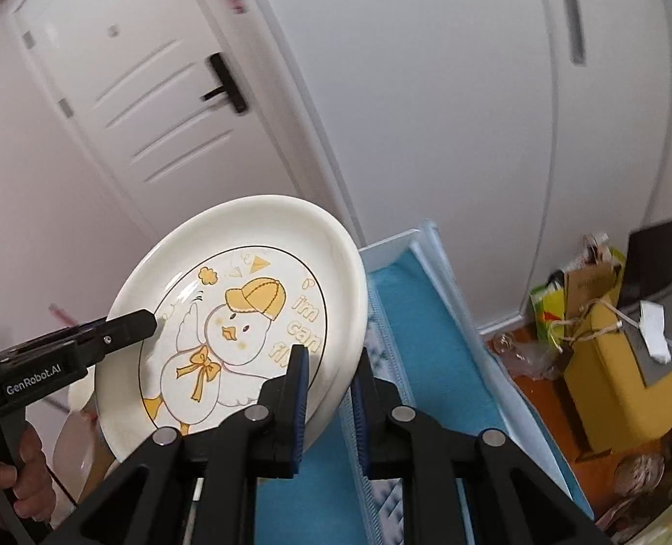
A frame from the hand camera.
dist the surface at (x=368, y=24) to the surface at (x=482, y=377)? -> 456 mm
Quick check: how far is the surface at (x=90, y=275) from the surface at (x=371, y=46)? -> 1235 mm
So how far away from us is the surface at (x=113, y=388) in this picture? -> 140 mm
